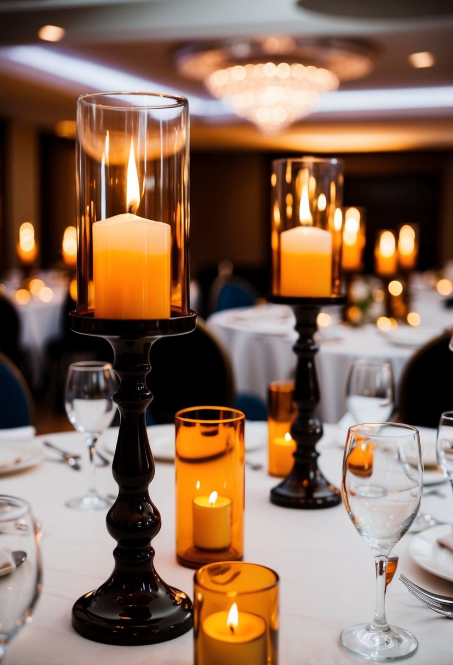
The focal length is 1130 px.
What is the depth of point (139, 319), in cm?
100.4
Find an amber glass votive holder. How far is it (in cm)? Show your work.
Pixel: (209, 485)
Edges: (208, 562), (210, 406)
Apparent span = √((210 - 208)² + (562 - 406)²) = 156 px
Physical span ≈ 15.9 cm
Depth = focal length · physical span / apparent span = 1130 · 15.9 / 156 = 115.2 cm
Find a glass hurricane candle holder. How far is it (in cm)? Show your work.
Pixel: (131, 324)
Edges: (131, 92), (135, 643)
Apparent span = √((135 - 131)² + (643 - 92)²) = 551 px
Physical span ≈ 50.3 cm
Depth = focal length · physical span / apparent span = 1130 · 50.3 / 551 = 103.2 cm
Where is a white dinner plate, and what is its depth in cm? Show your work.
Pixel: (167, 439)
Edges: (102, 443), (267, 435)
Apparent span = √((267 - 102)² + (443 - 435)²) = 165 px
Physical span ≈ 23.4 cm
Depth = focal length · physical span / apparent span = 1130 · 23.4 / 165 = 160.3 cm
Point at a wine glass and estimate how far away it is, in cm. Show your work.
Pixel: (89, 416)
Edges: (89, 509), (91, 360)
Apparent span = √((91 - 89)² + (509 - 360)²) = 149 px
Physical span ≈ 18.3 cm
Depth = focal length · physical span / apparent span = 1130 · 18.3 / 149 = 138.8 cm
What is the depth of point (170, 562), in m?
1.170
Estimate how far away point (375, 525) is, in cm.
98.8
